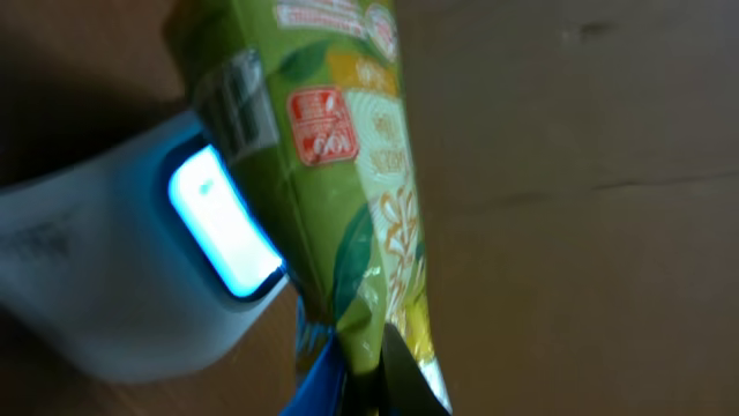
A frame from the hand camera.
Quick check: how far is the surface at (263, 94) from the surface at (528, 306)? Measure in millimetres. 289 millimeters
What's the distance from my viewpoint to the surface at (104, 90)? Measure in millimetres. 166 millimeters
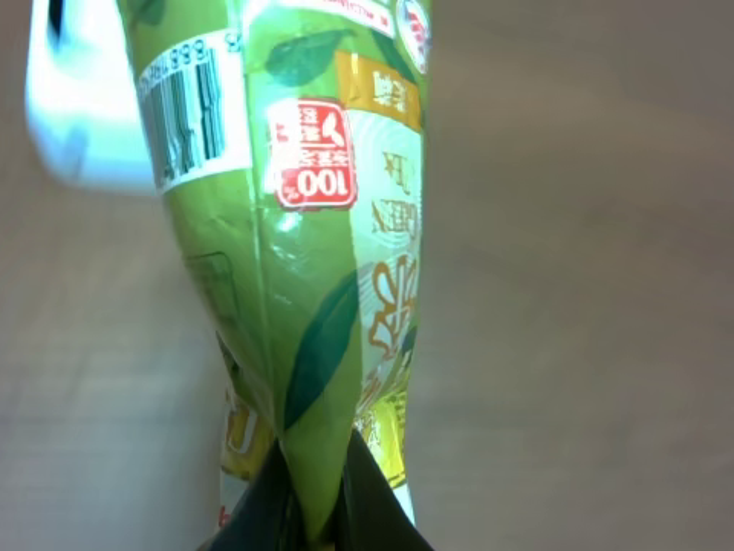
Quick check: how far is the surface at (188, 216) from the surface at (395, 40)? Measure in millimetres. 47 millimeters
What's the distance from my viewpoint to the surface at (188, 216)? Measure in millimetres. 75 millimeters
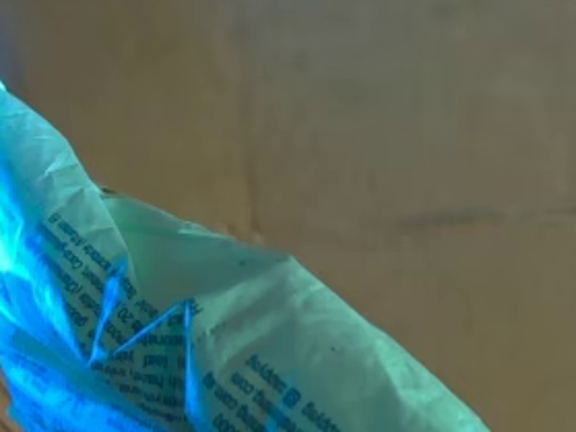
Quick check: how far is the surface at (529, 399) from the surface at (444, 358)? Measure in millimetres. 39 millimeters
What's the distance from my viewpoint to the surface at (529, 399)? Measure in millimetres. 256 millimeters
